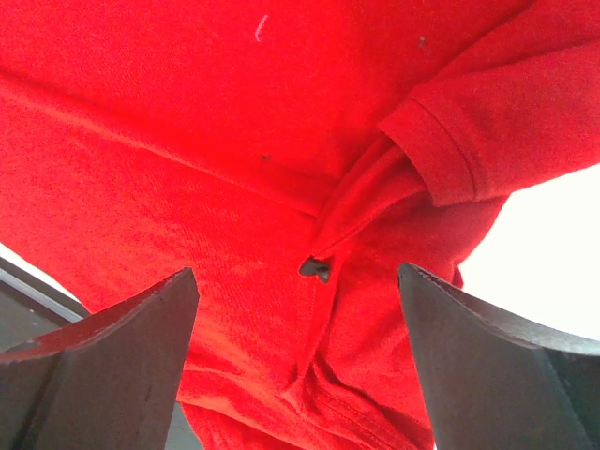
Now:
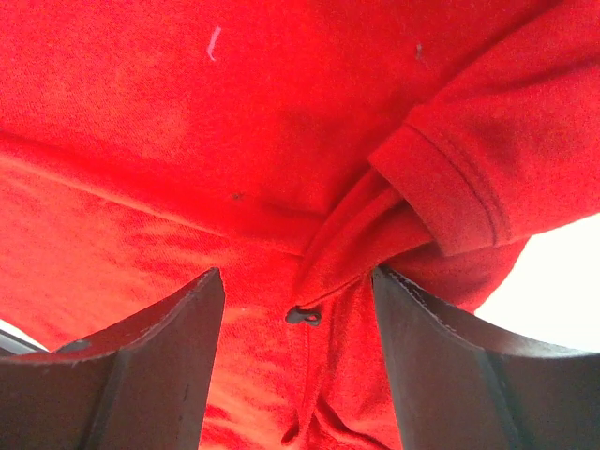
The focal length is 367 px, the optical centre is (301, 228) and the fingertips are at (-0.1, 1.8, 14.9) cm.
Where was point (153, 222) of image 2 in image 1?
[190, 181]
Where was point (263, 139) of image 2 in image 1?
[293, 110]
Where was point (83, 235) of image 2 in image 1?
[127, 191]
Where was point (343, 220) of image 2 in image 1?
[354, 177]
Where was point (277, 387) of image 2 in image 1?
[282, 340]
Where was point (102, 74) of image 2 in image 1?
[164, 48]
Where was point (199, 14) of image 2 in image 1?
[250, 3]
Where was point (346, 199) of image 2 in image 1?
[357, 163]
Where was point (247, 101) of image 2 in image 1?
[281, 78]
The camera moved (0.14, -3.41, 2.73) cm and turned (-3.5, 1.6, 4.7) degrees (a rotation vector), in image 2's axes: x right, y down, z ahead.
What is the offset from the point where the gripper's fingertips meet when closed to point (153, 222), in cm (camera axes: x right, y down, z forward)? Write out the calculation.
Same point in image 1: (190, 181)
Lens distortion: small
Without the rotation = (190, 181) rotated by (3.5, -1.6, -4.7) degrees = (173, 167)
Shift in y = 167 − 222 = -55 px
Pixels from centre = 167 − 228 = -61 px
Depth = (focal length × move down − pixels from centre × move ahead) ÷ shift = (367 × (-3.41) − (-61) × 2.73) ÷ (-55) = (-1251.47 − (-166.53)) ÷ (-55) = -1084.94 ÷ (-55) = 19.7 cm
Right of the camera = (x − centre x) × depth ÷ focal length = (153 − 301) × 19.7 ÷ 367 = -7.9 cm
Down from the camera = (y − centre y) × depth ÷ focal length = (222 − 228) × 19.7 ÷ 367 = -0.3 cm
From the fingertips = (right, down, depth) − fingertips = (-7.9, -0.3, 19.7) − (-0.1, 1.8, 14.9) = (-7.8, -2.1, 4.8) cm
Is that point where the fingertips would close? no
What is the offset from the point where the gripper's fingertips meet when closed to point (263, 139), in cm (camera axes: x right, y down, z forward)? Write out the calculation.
Same point in image 1: (293, 110)
Lens distortion: small
Without the rotation = (293, 110) rotated by (3.5, -1.6, -4.7) degrees = (272, 86)
Shift in y = 86 − 139 = -53 px
Pixels from centre = 86 − 228 = -142 px
Depth = (focal length × move down − pixels from centre × move ahead) ÷ shift = (367 × (-3.41) − (-142) × 2.73) ÷ (-53) = (-1251.47 − (-387.66)) ÷ (-53) = -863.81 ÷ (-53) = 16.3 cm
Right of the camera = (x − centre x) × depth ÷ focal length = (263 − 301) × 16.3 ÷ 367 = -1.7 cm
Down from the camera = (y − centre y) × depth ÷ focal length = (139 − 228) × 16.3 ÷ 367 = -4.0 cm
From the fingertips = (right, down, depth) − fingertips = (-1.7, -4.0, 16.3) − (-0.1, 1.8, 14.9) = (-1.6, -5.8, 1.4) cm
Is that point where the fingertips would close? no
